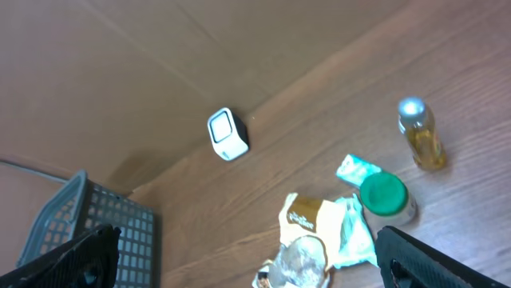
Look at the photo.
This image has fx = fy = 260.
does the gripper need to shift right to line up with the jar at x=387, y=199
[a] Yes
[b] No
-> [a] Yes
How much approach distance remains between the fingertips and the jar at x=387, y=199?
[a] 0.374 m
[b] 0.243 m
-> [b] 0.243 m
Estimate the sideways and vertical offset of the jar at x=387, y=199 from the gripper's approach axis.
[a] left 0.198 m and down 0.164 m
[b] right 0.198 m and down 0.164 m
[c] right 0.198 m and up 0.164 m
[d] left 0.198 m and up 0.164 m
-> [b] right 0.198 m and down 0.164 m
